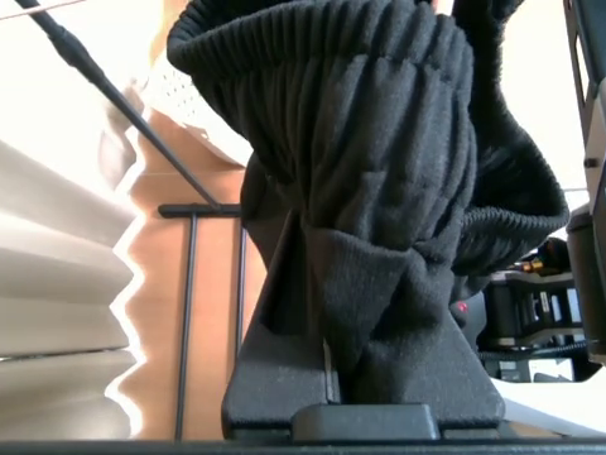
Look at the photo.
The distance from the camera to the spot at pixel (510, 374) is 955 mm.
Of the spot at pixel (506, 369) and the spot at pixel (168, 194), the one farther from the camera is the spot at pixel (168, 194).
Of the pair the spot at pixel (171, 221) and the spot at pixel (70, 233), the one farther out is the spot at pixel (171, 221).
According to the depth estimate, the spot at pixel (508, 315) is 984 mm from the camera.
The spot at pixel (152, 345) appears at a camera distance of 1262 mm.
